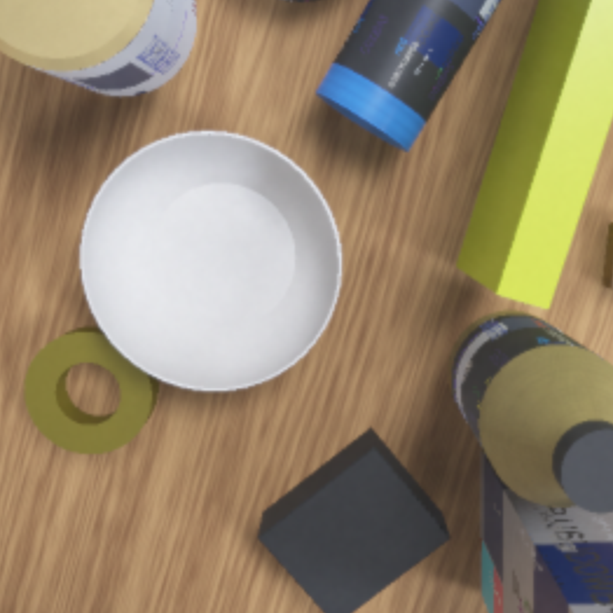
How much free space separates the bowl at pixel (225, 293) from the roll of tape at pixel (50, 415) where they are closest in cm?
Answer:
0.9 cm
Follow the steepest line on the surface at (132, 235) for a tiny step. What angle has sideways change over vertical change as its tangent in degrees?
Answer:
43°
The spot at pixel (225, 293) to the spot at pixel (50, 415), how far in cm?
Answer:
10.6 cm
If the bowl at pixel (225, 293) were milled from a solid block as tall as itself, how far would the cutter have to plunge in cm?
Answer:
4.5 cm
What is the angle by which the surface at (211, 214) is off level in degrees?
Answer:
0°
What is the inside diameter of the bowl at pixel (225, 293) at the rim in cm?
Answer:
11.5 cm
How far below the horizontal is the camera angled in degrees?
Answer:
82°
